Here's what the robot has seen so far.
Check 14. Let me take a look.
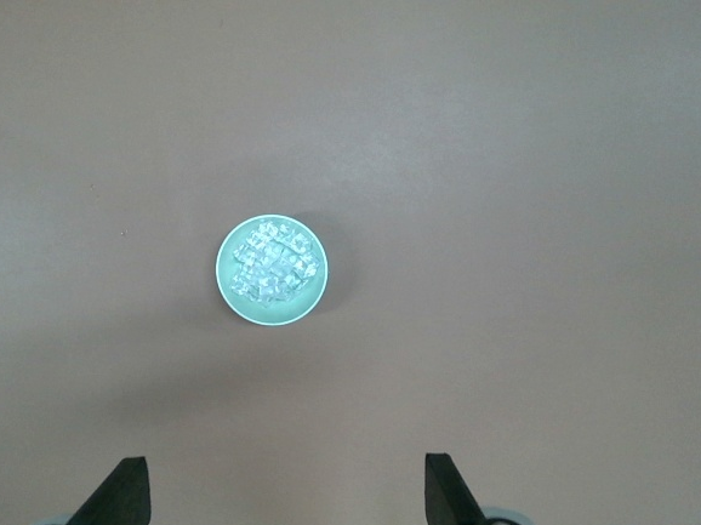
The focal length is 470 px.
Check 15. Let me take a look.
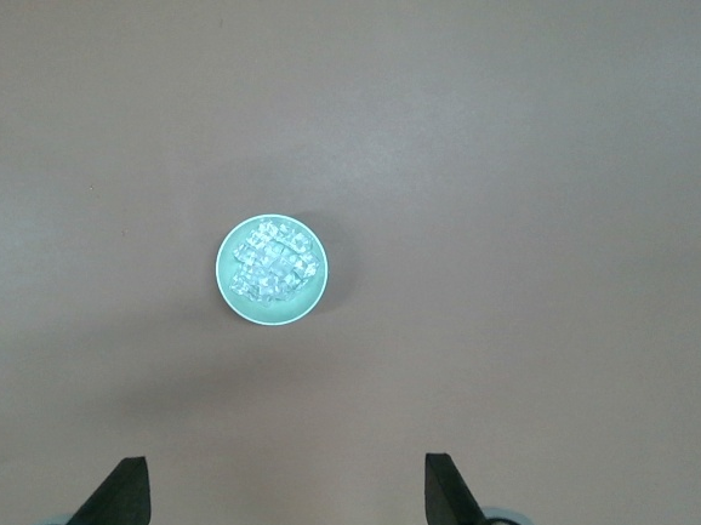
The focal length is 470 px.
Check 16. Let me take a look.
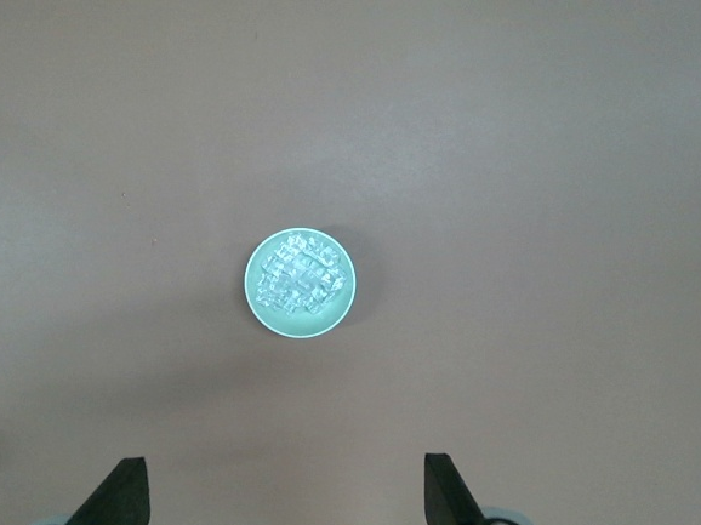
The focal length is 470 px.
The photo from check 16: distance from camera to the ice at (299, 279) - 59.0 centimetres
